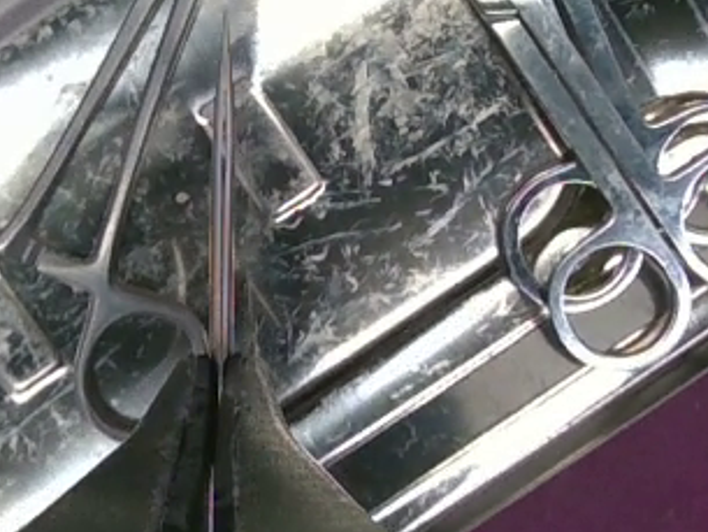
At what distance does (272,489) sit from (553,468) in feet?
0.365

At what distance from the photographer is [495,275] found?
0.588 ft

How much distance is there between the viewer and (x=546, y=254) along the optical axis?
0.587ft

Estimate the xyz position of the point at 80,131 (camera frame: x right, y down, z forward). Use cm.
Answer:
(-5.0, -2.4, 16.0)

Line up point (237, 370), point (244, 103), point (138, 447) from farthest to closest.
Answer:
1. point (244, 103)
2. point (237, 370)
3. point (138, 447)

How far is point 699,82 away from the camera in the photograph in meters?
0.176

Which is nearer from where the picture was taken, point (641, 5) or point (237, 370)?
point (237, 370)

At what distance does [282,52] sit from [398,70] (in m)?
0.022

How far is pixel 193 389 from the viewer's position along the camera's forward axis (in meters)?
0.125

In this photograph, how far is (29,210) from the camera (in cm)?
16.2

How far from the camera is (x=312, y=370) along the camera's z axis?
178 millimetres

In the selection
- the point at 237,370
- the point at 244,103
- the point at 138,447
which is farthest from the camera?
the point at 244,103

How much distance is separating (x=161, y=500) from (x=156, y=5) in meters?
0.100

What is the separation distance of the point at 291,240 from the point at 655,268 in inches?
2.82

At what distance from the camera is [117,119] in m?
0.162

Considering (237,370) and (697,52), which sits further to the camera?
(697,52)

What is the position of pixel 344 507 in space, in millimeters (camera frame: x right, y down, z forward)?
(-1, 23, 88)

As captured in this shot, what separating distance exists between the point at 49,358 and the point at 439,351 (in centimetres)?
7.5

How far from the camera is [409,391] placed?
0.182 m

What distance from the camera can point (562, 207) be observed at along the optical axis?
0.177 meters

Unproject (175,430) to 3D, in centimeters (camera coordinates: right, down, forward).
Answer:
(-2.1, 1.9, 10.7)

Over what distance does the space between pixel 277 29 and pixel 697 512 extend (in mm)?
132

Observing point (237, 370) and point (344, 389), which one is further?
point (344, 389)
